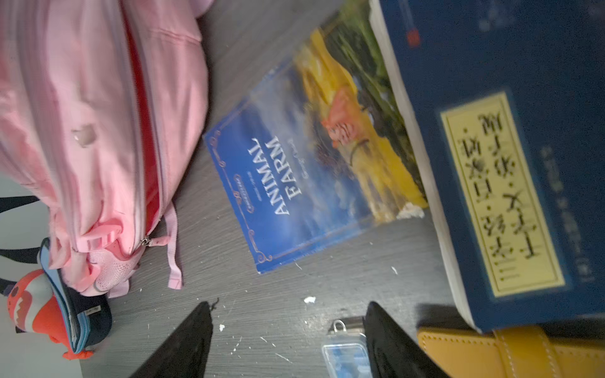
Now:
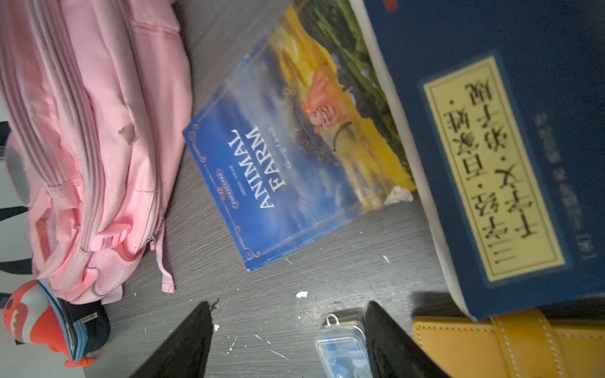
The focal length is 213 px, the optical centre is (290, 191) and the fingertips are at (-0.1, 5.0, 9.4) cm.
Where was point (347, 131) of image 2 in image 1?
[363, 147]
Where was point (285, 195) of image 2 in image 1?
[301, 203]
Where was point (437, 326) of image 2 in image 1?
[442, 337]
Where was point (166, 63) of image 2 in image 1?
[185, 70]
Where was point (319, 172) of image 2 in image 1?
[335, 184]
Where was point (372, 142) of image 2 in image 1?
[387, 160]
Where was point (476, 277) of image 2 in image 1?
[483, 292]
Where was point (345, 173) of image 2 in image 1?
[360, 186]
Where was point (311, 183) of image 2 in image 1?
[326, 194]
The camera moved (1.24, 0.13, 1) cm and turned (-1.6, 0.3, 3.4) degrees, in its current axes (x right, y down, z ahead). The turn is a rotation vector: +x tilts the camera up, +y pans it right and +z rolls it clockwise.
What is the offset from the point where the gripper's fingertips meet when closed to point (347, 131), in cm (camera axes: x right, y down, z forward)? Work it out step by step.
Same point in image 1: (363, 147)
Lens distortion: small, but non-square pixels can throw off triangulation
Depth ~ 14.6 cm
Right of the camera ~ 3.9 cm
Down from the camera ~ -3.9 cm
From the fingertips = (right, down, depth) - fingertips = (3.9, -3.9, 14.6) - (-0.1, 5.0, 9.4) = (4.0, -8.9, 5.2) cm
Between the fingers? no
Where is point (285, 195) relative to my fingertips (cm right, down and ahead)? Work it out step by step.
Same point in image 1: (301, 203)
Lens distortion: small
With the camera's turn undone = (301, 203) rotated by (1.6, -0.3, -3.4) degrees = (300, 196)
Parallax in x = 300 - 285 = 15 px
Pixels from centre = 300 - 290 = 10 px
Depth = (focal length * move right - pixels from centre * move ahead) / parallax = (213 * 1.24 - 10 * 1) / 15 = (264.12 - 10) / 15 = 254.12 / 15 = 16.9 cm
Right of the camera = (x - centre x) * depth / focal length = (285 - 290) * 16.9 / 213 = -0.4 cm
Down from the camera = (y - centre y) * depth / focal length = (195 - 191) * 16.9 / 213 = 0.3 cm
From the fingertips = (right, down, depth) - fingertips = (-0.4, 0.3, 16.9) - (-0.1, 5.0, 9.4) = (-0.3, -4.7, 7.5) cm
Between the fingers? no
